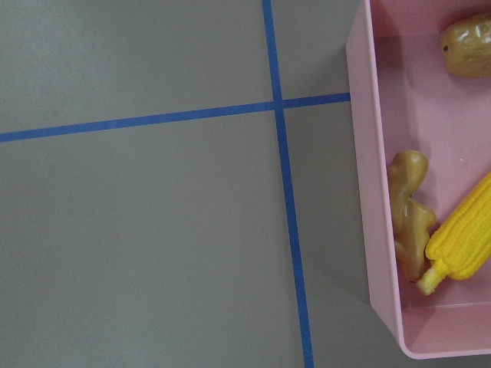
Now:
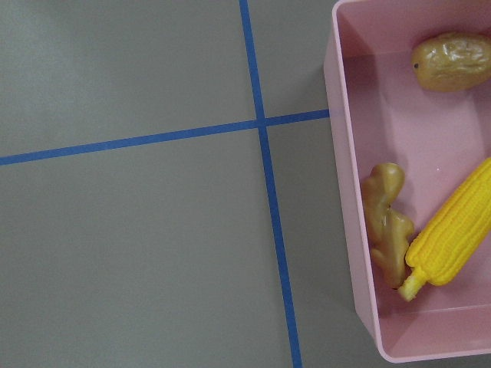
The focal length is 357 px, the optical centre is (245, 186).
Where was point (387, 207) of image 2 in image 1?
[409, 197]
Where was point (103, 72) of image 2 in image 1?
[113, 46]
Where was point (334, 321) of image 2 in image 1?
[348, 313]
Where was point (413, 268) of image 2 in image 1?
[433, 261]
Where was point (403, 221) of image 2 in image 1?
[425, 212]
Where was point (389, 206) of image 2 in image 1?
[410, 196]
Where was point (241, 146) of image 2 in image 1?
[256, 129]
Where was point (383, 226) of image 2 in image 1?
[404, 217]
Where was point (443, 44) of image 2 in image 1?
[476, 26]
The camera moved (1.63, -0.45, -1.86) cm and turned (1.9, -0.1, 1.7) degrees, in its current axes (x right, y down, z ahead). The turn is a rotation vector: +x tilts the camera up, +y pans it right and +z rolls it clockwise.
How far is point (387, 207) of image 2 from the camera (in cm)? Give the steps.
Match in image 1: (409, 197)
Lens distortion: small
Without the rotation = (409, 197) rotated by (-1.9, 0.1, -1.7) degrees = (410, 204)
Shift in x = 410 - 387 = 23 px
Pixels from centre = 410 - 245 = 165 px
Depth = (focal length · move right - pixels from centre · move ahead) / shift = (357 · 1.63 - 165 · (-1.86)) / 23 = (581.91 - (-306.9)) / 23 = 888.81 / 23 = 38.6 cm
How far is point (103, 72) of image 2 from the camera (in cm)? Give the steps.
Match in image 1: (113, 46)
Lens distortion: small
Without the rotation = (113, 46) rotated by (-1.9, 0.1, -1.7) degrees = (111, 63)
Shift in y = 63 - 72 = -9 px, too small to triangulate
Depth by eye ≈ 43.8 cm
